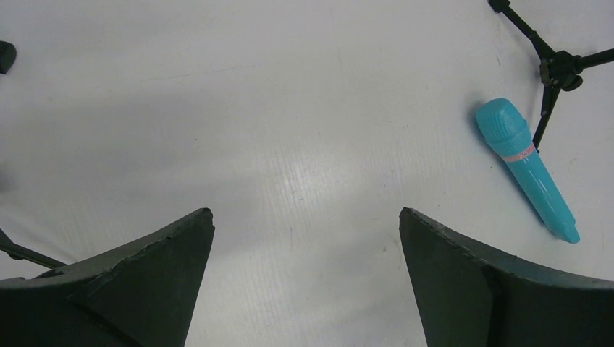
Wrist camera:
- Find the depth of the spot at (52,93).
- 243 millimeters
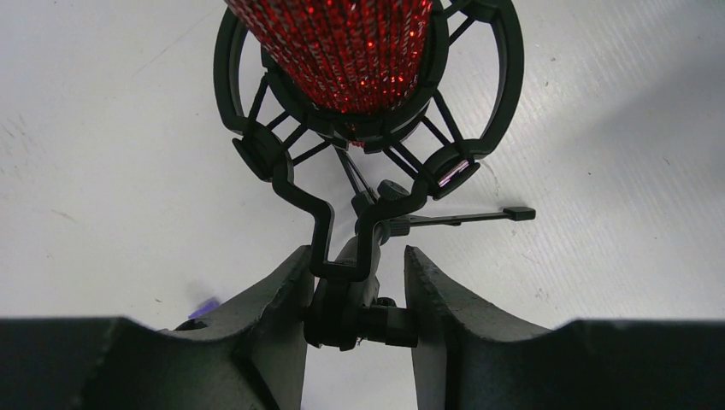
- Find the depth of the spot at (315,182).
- 304 millimeters
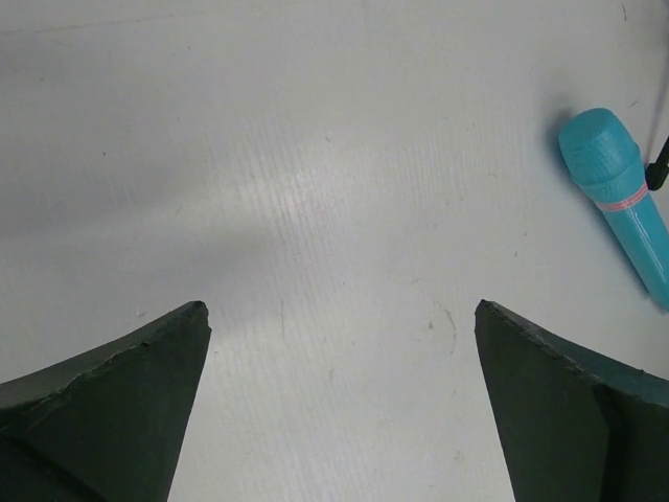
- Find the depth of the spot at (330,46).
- 253 millimeters
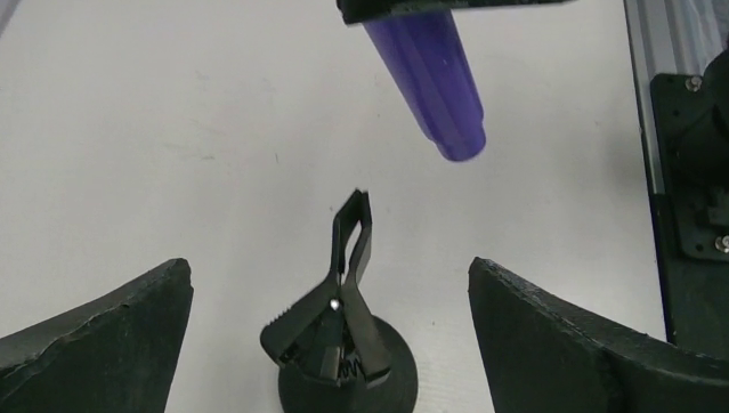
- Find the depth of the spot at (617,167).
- 477 millimeters
